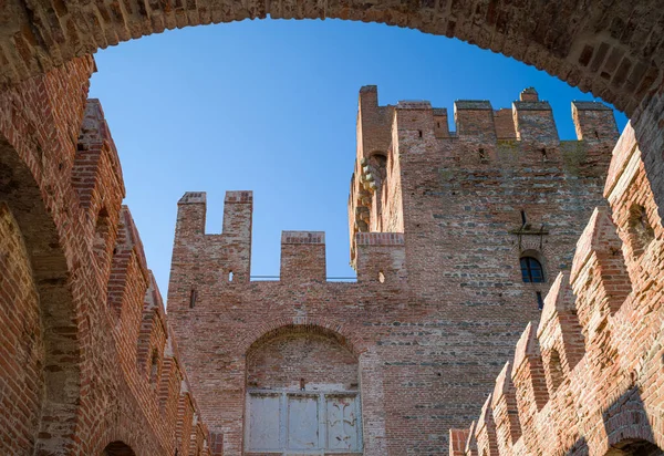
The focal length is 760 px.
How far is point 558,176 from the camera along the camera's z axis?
59.6ft

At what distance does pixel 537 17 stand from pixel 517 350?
5.78 meters

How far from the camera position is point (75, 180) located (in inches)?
238

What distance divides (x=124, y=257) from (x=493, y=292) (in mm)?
10703

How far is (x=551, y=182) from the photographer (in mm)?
18078

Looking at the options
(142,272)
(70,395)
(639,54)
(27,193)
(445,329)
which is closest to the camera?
(639,54)

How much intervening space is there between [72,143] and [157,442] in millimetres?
4092

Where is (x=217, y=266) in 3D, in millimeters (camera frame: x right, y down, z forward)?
(-2535, 845, 16766)

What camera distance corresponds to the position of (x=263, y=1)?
4.11 m

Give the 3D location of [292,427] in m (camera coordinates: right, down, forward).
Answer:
(-0.78, 3.98, 15.11)

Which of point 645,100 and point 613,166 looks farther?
point 613,166

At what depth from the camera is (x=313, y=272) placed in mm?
16672

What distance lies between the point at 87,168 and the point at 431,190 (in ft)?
40.8

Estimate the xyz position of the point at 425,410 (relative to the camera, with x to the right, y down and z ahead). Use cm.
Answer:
(182, 355, 1478)

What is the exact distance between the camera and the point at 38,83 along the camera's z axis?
4801mm

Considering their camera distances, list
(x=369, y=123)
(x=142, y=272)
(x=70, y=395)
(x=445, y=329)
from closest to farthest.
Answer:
(x=70, y=395) < (x=142, y=272) < (x=445, y=329) < (x=369, y=123)

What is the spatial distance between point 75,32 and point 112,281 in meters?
3.65

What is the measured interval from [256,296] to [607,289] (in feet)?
35.7

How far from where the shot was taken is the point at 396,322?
15930 millimetres

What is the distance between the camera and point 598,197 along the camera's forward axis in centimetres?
1778

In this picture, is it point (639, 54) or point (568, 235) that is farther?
point (568, 235)

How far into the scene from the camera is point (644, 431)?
554 centimetres

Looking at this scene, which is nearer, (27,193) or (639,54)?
(639,54)
